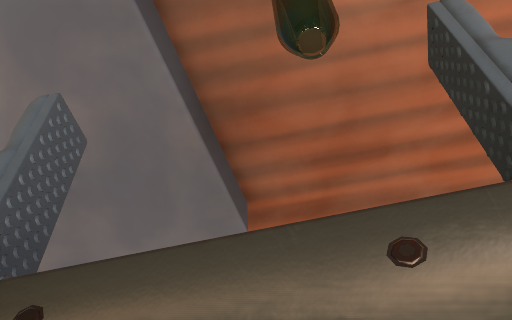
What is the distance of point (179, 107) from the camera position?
9.51 inches

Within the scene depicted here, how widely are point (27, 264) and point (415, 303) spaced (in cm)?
9.6

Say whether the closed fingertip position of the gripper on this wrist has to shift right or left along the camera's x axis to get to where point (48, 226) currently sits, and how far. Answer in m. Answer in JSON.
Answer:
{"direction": "left", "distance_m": 0.050}

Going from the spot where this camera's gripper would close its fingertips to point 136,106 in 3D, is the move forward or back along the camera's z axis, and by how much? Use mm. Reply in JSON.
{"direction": "forward", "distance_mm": 90}

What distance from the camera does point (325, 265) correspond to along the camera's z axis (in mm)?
61

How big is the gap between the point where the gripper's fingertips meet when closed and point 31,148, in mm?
63

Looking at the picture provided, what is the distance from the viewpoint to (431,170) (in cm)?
31.1

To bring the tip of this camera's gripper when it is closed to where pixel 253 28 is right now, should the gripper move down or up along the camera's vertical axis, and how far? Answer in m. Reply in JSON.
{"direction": "up", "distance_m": 0.041}

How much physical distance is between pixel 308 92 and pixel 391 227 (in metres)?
0.21

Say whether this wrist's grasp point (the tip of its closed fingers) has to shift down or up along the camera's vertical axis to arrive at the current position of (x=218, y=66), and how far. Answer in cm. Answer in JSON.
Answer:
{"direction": "up", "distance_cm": 2.4}

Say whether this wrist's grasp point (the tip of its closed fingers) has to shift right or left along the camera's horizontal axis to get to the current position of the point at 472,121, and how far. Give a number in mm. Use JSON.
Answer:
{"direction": "right", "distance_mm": 57}

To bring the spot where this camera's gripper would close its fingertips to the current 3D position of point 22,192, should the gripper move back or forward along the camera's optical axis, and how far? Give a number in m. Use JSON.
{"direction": "back", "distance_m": 0.030}

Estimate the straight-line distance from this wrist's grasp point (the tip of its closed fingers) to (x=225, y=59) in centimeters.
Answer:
11.1

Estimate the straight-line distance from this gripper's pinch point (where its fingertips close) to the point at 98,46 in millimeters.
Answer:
99

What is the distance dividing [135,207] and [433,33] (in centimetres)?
19.8

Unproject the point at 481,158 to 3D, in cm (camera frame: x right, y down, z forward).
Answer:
(14.0, -0.1, 30.6)

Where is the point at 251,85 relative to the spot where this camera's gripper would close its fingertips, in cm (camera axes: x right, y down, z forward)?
(0.2, -1.5, 11.7)

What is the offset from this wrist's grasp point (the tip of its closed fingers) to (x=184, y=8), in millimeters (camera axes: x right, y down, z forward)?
(-31, -49, 88)

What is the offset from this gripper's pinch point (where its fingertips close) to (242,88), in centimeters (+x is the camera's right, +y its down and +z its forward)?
(-0.3, -1.4, 11.8)

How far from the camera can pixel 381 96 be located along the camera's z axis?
275 millimetres
